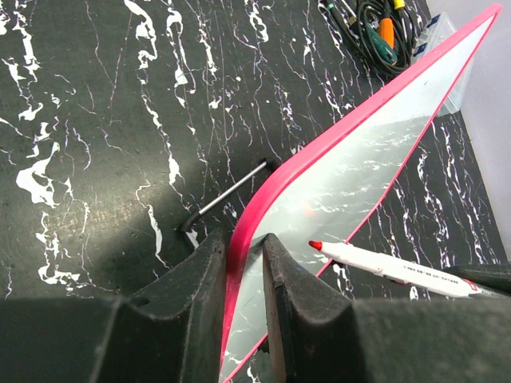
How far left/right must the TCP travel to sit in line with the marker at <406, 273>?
right 2.8in
